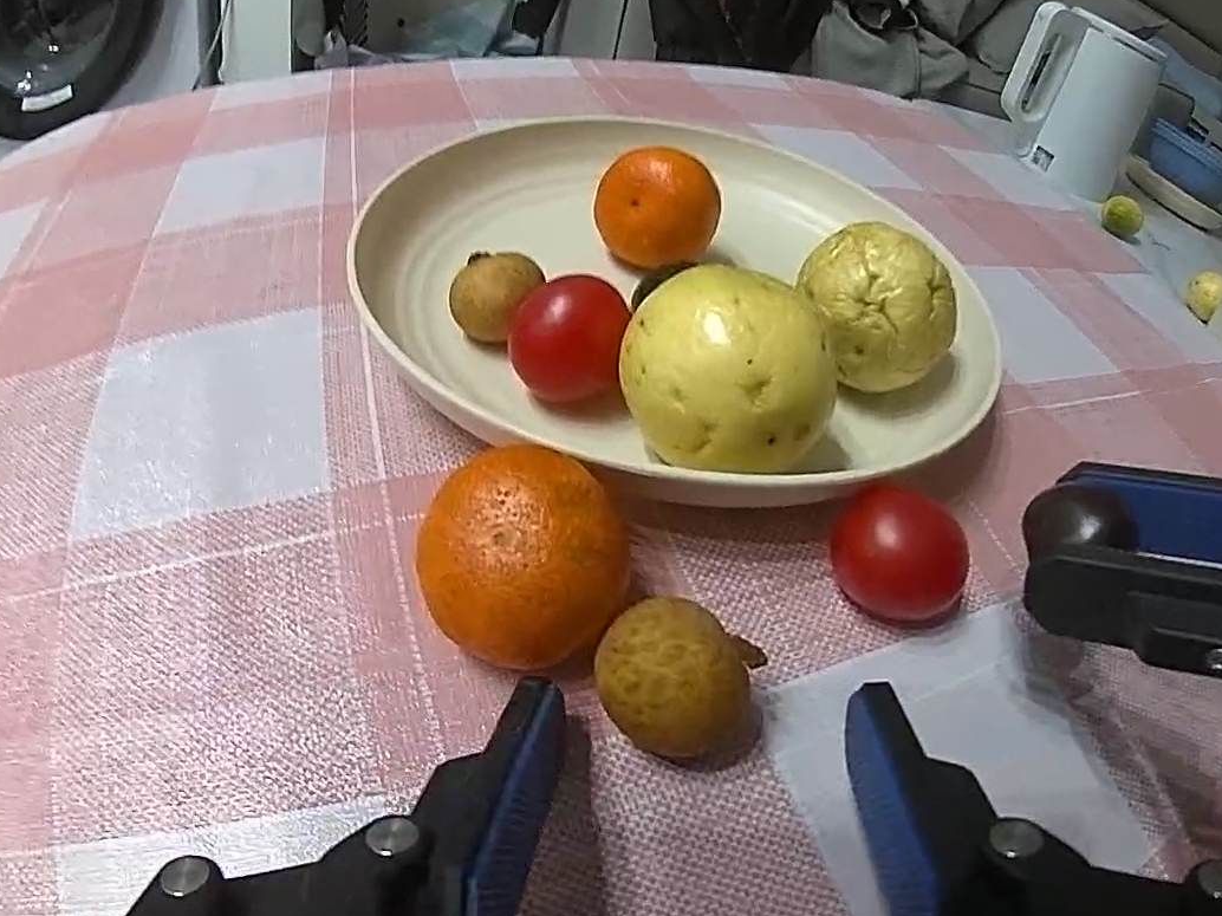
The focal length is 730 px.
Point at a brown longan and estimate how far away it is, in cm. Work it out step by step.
Location: (677, 679)
Edge pixels: (631, 742), (721, 624)
Apparent span = √((721 - 631)² + (742 - 624)²) = 148 px
True span ≈ 2.6 cm
Depth = focal length × true span / apparent span = 730 × 2.6 / 148 = 12.8 cm
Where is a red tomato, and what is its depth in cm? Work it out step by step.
Location: (898, 551)
Edge pixels: (871, 617), (930, 498)
Apparent span = √((930 - 871)² + (617 - 498)²) = 133 px
True span ≈ 2.9 cm
Depth = focal length × true span / apparent span = 730 × 2.9 / 133 = 15.9 cm
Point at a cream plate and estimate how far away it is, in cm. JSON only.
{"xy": [441, 206], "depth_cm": 22.2}
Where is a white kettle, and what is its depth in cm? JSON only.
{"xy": [1085, 88], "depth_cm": 67.3}
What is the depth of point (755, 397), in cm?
14.3
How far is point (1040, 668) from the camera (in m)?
0.17
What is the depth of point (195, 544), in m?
0.14
